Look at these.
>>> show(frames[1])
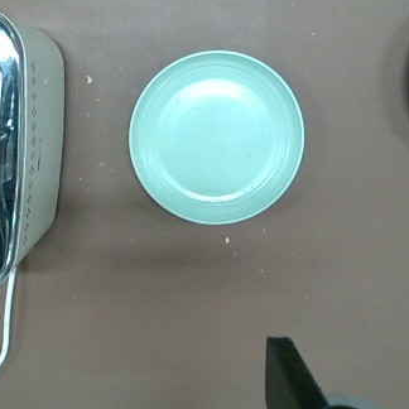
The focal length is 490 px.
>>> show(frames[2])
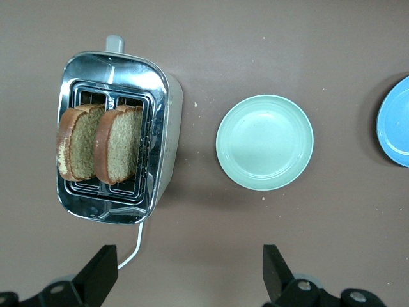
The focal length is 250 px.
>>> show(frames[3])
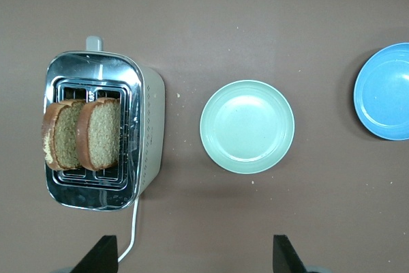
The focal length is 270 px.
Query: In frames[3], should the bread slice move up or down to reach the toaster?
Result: Up
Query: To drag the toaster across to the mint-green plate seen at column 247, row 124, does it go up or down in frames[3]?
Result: Down
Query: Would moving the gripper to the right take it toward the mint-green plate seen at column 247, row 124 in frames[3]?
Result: Yes
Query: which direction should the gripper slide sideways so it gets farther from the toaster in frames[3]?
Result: Right
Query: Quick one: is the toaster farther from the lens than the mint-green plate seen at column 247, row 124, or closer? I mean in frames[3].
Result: Closer
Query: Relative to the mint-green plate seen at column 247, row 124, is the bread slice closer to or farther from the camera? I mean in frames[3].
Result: Closer
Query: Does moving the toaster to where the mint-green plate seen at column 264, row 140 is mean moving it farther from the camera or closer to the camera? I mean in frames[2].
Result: Farther
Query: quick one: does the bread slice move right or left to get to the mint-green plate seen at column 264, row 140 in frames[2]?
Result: Right
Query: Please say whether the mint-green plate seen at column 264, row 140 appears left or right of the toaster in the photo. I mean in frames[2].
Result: Right
